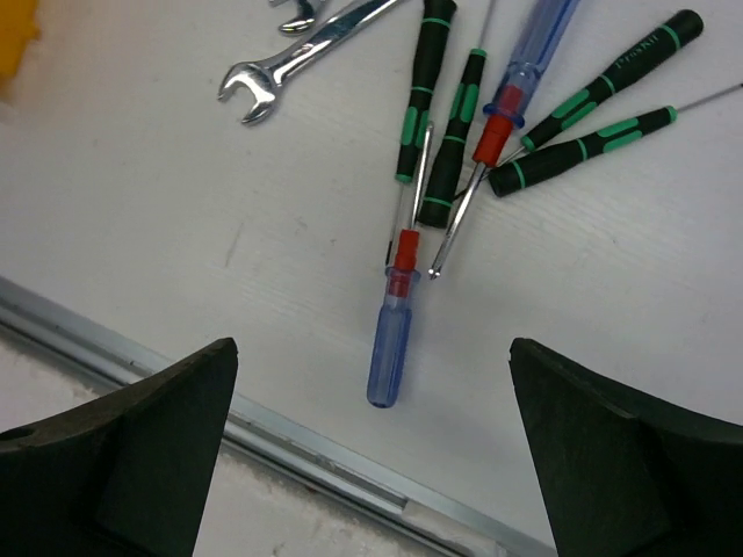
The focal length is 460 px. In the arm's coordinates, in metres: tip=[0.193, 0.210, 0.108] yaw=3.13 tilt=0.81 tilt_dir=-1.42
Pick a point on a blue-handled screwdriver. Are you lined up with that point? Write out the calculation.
Blue-handled screwdriver: pixel (396, 313)
Spot straight below the gripper: (406, 315)
Error right in the image: about -0.005 m
Error up in the image: about 0.001 m
Image right, in the arm's axes = (cos(yaw), sin(yaw)) = (cos(3.13), sin(3.13)) = (-1.000, 0.012)
Image up, in the arm's axes = (-sin(yaw), cos(yaw)) = (-0.012, -1.000)
Move = error right * image right + error up * image up = -0.005 * (-1.000, 0.012) + 0.001 * (-0.012, -1.000) = (0.005, -0.001) m
Goal = tip + move = (0.193, 0.210) + (0.005, -0.001) = (0.198, 0.209) m
Distance to move = sqrt(0.005^2 + (-0.001)^2) = 0.005 m
Lined up (within 0.02 m)? 0.005 < 0.02, so yes
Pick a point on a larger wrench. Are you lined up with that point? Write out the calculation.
Larger wrench: pixel (264, 76)
Spot straight below the gripper: (406, 315)
Error right in the image: about -0.084 m
Error up in the image: about 0.139 m
Image right, in the arm's axes = (cos(yaw), sin(yaw)) = (cos(3.13), sin(3.13)) = (-1.000, 0.012)
Image up, in the arm's axes = (-sin(yaw), cos(yaw)) = (-0.012, -1.000)
Move = error right * image right + error up * image up = -0.084 * (-1.000, 0.012) + 0.139 * (-0.012, -1.000) = (0.082, -0.140) m
Goal = tip + move = (0.193, 0.210) + (0.082, -0.140) = (0.275, 0.070) m
Distance to move = sqrt(0.082^2 + (-0.140)^2) = 0.162 m
Lined up (within 0.02 m)? 0.162 >= 0.02, so no
